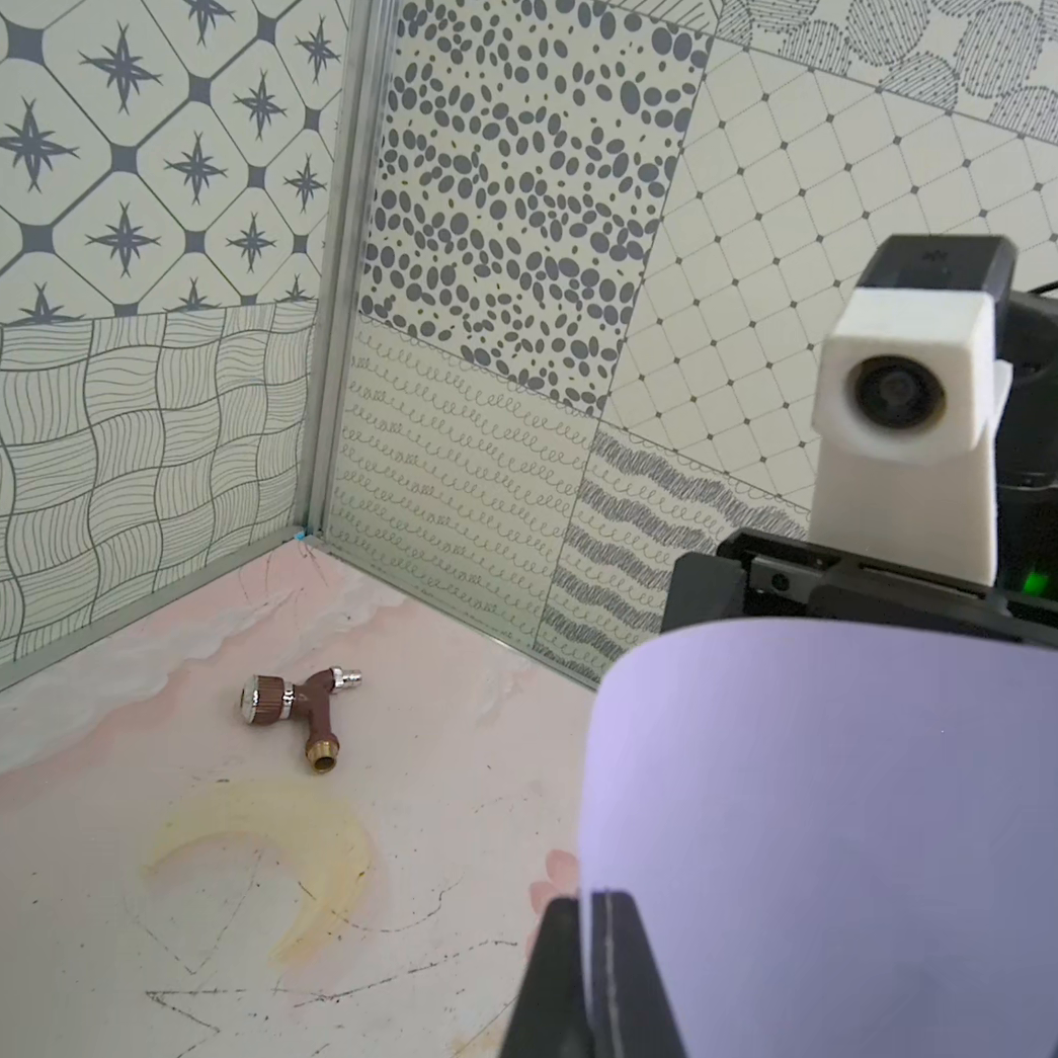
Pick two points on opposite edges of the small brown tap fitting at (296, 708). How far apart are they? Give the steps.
Real size ≈ 7.5 cm
Opposite edges: (241, 692), (329, 719)
Size in the image = √((329 - 241)² + (719 - 692)²) = 92 px
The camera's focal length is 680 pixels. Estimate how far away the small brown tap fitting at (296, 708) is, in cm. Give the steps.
Distance from the camera = focal length × real size / size in the image = 680 × 7.5 / 92 = 55.4 cm
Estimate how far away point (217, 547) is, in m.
0.781
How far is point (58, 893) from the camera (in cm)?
44.3
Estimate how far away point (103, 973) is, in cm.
41.4
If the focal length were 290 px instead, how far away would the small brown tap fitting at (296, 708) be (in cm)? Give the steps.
Distance from the camera = focal length × real size / size in the image = 290 × 7.5 / 92 = 23.6 cm
